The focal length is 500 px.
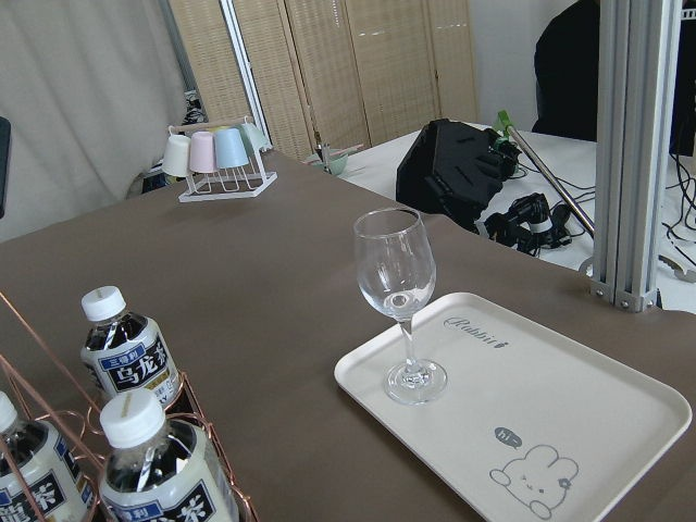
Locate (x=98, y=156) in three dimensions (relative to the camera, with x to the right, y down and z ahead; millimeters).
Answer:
(-928, -383, 1860)

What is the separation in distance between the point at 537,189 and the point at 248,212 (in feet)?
2.199

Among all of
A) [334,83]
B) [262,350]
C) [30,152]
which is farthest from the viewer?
[334,83]

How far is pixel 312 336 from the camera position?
672 mm

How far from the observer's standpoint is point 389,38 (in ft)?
7.454

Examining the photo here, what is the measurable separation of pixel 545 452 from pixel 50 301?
0.878 meters

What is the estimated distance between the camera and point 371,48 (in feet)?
7.364

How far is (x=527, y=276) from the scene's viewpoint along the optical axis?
0.691 meters

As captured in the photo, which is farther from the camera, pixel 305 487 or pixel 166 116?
pixel 166 116

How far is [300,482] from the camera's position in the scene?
47.1 centimetres

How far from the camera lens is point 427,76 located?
2430mm

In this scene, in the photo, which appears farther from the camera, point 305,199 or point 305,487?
point 305,199

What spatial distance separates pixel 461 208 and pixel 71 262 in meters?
0.830

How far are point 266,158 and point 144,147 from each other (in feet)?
2.299

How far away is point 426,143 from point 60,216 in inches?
57.11

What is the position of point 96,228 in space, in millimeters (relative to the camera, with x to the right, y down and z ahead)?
(-627, -76, 1246)

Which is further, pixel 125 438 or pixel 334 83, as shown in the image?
pixel 334 83

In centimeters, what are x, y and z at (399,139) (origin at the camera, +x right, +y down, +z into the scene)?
(17.5, -41.6, 174.9)

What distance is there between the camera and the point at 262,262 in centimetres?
89.7

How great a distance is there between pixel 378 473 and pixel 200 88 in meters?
1.796

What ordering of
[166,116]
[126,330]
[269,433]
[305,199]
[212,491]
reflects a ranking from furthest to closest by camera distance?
[166,116]
[305,199]
[269,433]
[126,330]
[212,491]

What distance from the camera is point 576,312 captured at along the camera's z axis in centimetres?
60.4

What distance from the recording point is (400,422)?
0.509 meters
